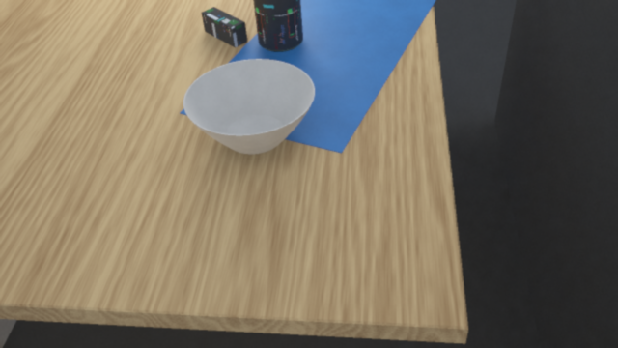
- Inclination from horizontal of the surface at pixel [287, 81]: 58°
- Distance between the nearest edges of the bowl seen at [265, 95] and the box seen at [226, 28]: 15.5 cm
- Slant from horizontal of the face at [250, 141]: 59°
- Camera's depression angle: 42°
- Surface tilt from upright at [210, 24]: 0°
